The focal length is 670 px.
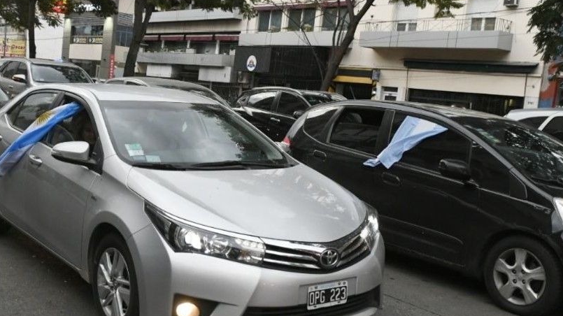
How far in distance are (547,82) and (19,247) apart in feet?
82.3

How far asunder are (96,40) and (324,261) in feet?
201

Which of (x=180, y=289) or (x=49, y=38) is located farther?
(x=49, y=38)

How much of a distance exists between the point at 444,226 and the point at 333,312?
2191 mm

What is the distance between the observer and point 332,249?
3829 millimetres

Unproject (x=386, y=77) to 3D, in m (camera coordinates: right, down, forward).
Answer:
(5.07, -3.90, 33.06)

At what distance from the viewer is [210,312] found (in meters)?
3.60

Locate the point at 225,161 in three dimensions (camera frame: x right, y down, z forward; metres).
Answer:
(-0.39, 0.02, 4.69)

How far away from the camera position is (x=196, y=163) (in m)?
4.52

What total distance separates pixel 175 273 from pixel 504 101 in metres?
26.8

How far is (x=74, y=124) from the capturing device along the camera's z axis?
4999mm

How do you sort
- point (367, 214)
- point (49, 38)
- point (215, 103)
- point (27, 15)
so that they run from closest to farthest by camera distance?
1. point (367, 214)
2. point (215, 103)
3. point (27, 15)
4. point (49, 38)

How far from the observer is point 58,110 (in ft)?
16.8

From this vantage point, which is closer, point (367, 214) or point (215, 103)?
point (367, 214)

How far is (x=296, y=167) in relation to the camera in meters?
4.96

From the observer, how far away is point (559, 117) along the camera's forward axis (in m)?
8.85

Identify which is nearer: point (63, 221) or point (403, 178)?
point (63, 221)

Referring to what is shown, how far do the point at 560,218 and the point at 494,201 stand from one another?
1.71ft

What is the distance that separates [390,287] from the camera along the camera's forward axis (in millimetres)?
5623

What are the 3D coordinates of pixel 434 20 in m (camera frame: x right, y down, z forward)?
(6.83, -6.17, 30.55)

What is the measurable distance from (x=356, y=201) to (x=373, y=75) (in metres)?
29.4

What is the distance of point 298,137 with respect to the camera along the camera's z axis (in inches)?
289

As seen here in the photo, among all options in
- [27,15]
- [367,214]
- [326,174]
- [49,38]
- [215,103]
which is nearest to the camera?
[367,214]
